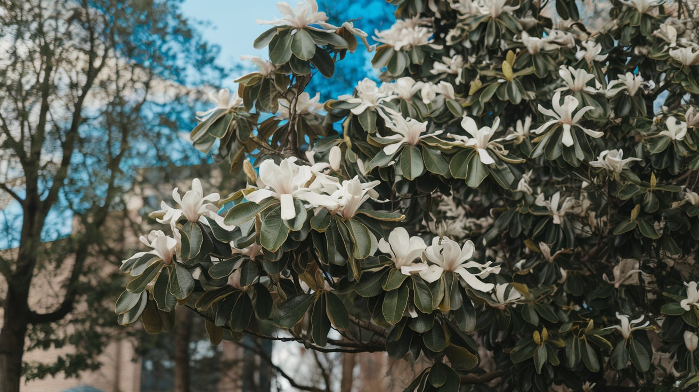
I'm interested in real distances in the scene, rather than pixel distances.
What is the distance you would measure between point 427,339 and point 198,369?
5.93m

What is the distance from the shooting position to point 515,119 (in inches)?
111

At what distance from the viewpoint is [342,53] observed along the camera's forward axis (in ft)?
6.67

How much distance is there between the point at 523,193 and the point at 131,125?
420cm

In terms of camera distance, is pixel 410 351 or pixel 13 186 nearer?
pixel 410 351

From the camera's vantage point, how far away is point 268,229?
54.6 inches

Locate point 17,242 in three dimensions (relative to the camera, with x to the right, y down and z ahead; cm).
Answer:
(-254, 36, 488)

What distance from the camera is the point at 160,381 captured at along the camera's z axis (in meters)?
8.40

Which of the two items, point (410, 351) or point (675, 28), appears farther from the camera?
point (675, 28)

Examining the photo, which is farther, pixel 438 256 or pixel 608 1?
pixel 608 1

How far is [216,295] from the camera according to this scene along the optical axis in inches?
65.6

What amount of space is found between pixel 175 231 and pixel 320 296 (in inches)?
16.1

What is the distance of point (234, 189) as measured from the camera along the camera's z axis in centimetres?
581

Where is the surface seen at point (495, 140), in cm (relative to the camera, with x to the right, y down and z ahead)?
(44, -17, 193)

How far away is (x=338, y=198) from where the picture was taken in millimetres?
1472

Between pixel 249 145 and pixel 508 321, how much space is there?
109 centimetres

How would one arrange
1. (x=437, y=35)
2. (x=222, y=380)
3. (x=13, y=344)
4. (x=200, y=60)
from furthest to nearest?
(x=222, y=380) → (x=200, y=60) → (x=13, y=344) → (x=437, y=35)

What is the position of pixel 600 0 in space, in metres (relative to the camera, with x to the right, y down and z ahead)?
(1.43, -1.12, 3.64)

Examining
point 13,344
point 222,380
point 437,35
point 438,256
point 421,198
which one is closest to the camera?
point 438,256

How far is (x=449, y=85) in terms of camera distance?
239 cm

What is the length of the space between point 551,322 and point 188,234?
4.33ft

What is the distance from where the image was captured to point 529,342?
6.95 ft

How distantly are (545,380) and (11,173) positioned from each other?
14.3 ft
